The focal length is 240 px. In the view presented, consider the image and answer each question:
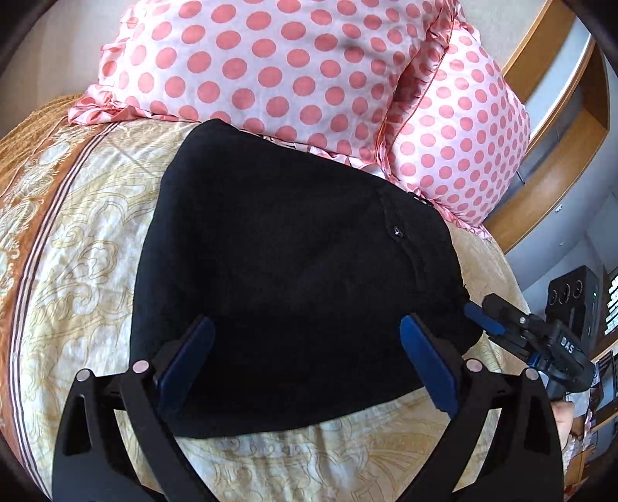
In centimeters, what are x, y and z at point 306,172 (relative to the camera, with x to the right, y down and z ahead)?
(-0.2, -7.0, 20.0)

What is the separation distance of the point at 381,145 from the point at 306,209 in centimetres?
24.8

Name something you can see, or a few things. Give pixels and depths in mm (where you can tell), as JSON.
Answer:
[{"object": "speaker", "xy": [576, 300]}, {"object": "black pants", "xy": [293, 262], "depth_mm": 149}]

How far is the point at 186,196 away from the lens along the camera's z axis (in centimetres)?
13.0

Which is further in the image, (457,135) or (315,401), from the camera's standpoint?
(457,135)

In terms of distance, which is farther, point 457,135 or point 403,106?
point 403,106

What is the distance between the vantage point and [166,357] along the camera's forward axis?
0.225 ft

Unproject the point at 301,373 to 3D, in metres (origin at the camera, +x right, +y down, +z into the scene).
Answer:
(-0.004, 0.066, 0.118)

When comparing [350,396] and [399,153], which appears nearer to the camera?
[350,396]

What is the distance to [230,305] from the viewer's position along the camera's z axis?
11.6cm

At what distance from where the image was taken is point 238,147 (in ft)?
0.56

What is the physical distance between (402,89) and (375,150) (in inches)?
6.49

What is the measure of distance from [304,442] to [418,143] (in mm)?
442

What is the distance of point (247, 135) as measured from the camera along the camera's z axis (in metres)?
0.19

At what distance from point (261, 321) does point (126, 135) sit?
0.25 metres

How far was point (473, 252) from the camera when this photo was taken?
41.1 cm

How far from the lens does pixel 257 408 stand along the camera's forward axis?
100mm

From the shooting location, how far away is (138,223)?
0.14 m
